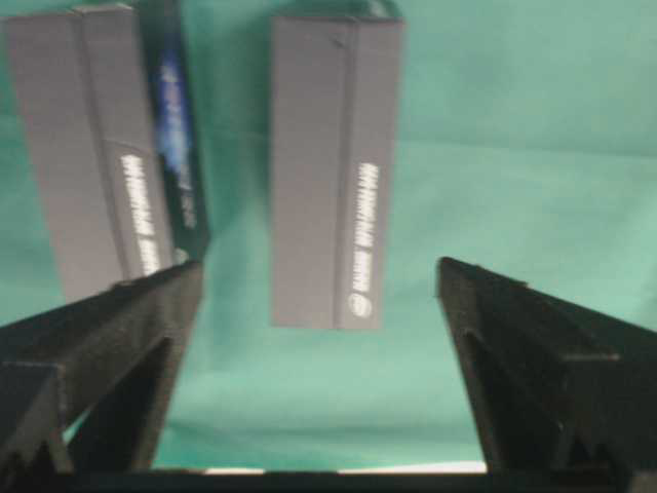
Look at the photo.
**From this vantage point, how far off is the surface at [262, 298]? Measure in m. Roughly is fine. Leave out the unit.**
0.42

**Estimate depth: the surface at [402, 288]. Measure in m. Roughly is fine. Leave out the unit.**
0.41

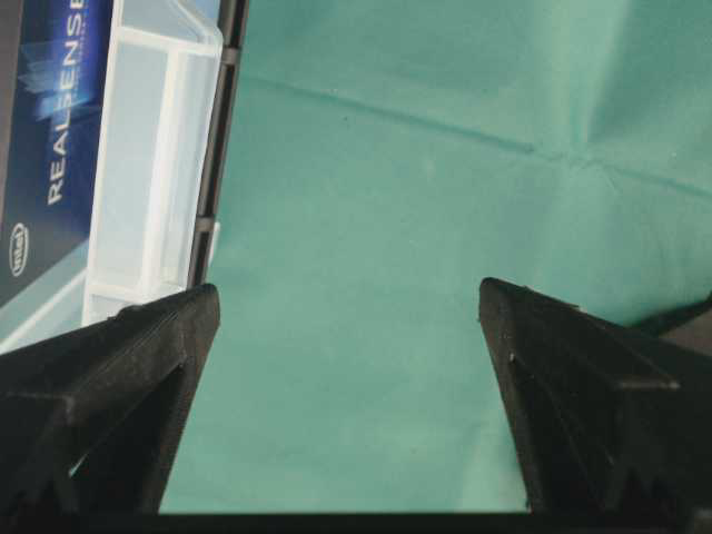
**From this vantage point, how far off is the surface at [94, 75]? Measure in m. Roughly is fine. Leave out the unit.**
0.29

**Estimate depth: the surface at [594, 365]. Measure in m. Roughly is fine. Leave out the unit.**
0.10

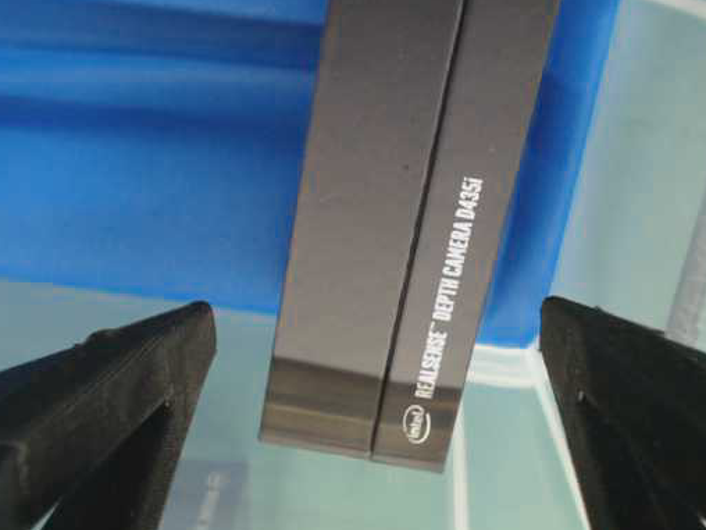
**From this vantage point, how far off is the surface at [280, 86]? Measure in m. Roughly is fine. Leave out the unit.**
0.31

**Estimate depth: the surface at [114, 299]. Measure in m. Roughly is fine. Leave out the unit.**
0.34

